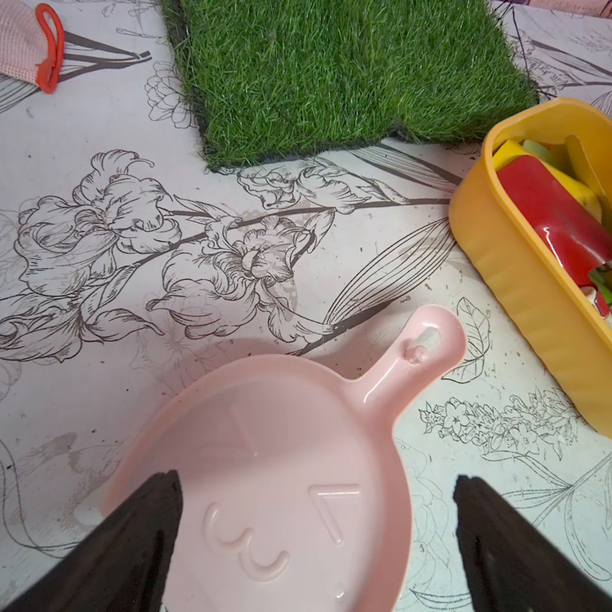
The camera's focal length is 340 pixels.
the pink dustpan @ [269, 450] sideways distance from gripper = 2.8 centimeters left.
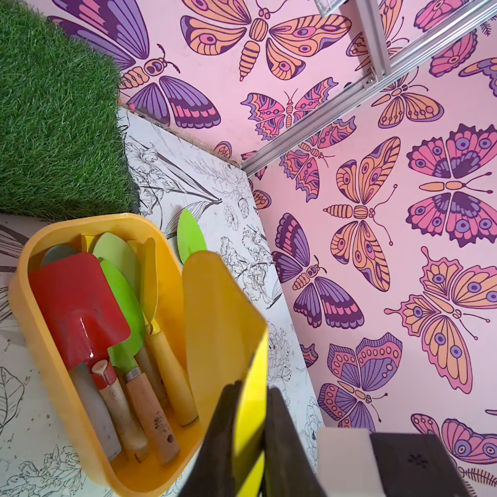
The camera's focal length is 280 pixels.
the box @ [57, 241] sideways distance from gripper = 19.0 centimeters left.
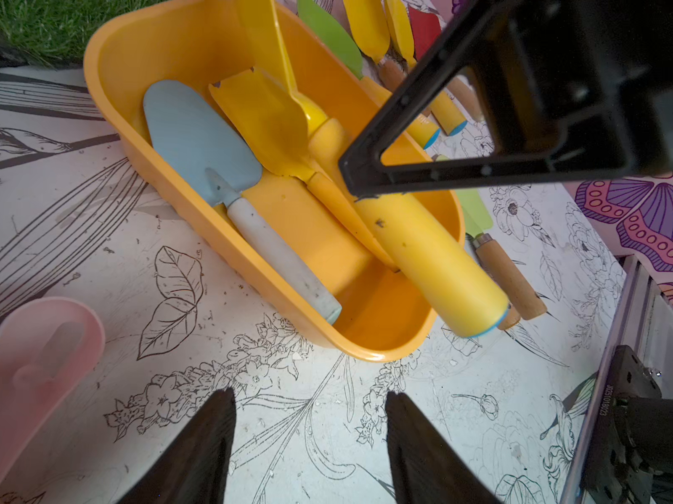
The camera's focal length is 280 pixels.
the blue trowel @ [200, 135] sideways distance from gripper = 7.7 centimeters left.
